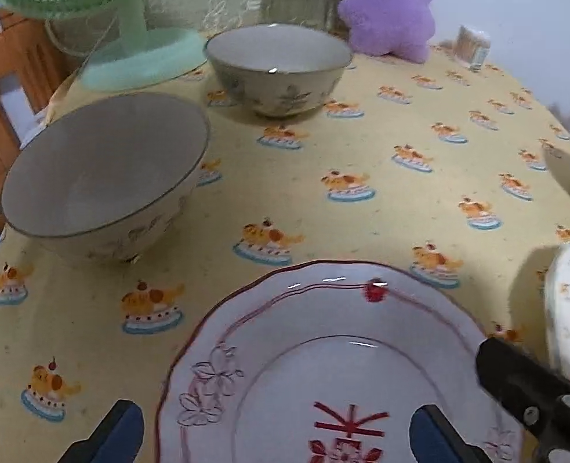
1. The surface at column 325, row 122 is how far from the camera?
It's about 32.5 centimetres away.
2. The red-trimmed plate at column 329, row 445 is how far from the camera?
It's about 14.8 centimetres away.
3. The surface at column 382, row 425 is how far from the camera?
It's about 15.6 centimetres away.
